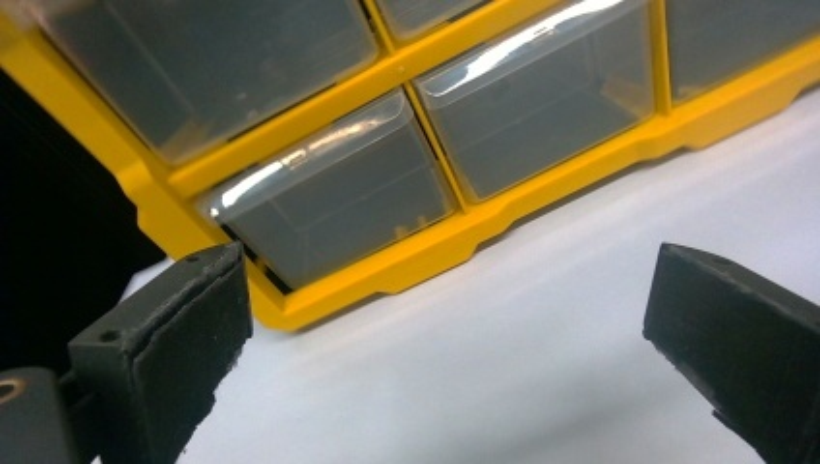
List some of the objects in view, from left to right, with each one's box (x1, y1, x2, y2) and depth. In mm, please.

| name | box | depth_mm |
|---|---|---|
| yellow drawer organizer | [0, 0, 820, 331] | 210 |
| clear plastic drawer | [29, 0, 377, 162] | 179 |
| clear plastic drawer | [203, 91, 453, 288] | 222 |
| clear plastic drawer | [416, 0, 654, 201] | 213 |
| clear plastic drawer | [667, 0, 820, 101] | 211 |

